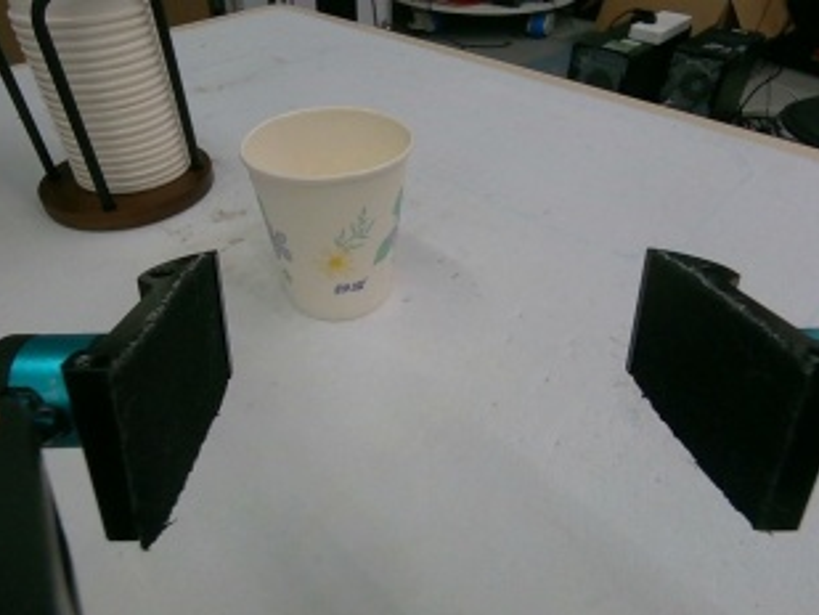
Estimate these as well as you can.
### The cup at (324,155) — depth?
Somewhere near 273 millimeters.

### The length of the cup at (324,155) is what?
It's about 96 millimeters long.

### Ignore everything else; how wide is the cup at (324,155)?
It's about 61 millimeters across.

